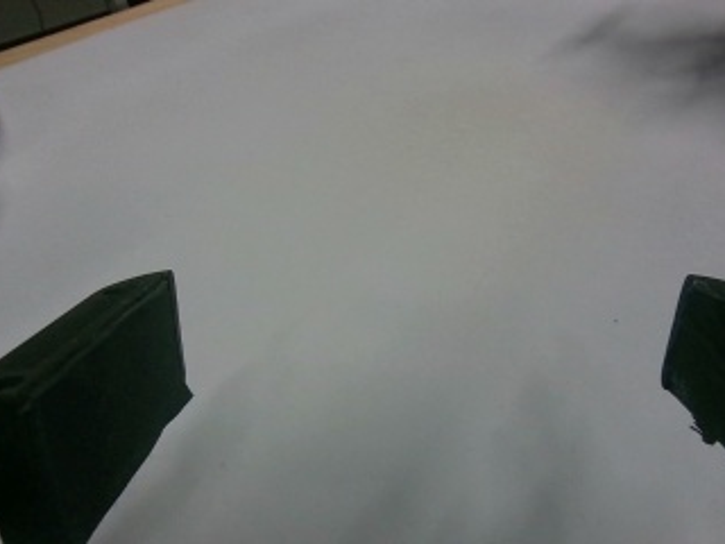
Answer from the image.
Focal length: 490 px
How far does the camera sit from the spot at (50, 275)?
211 millimeters.
Is the spot at (479, 146) set back farther from the camera than the spot at (497, 368)?
Yes.
Is the spot at (155, 198) less than 100 millimeters away from where the picture was taken?
No.
depth of the spot at (198, 404)
165 millimeters.
Measure the straight-line distance from the spot at (479, 146) to the spot at (50, 275).
218 millimeters.
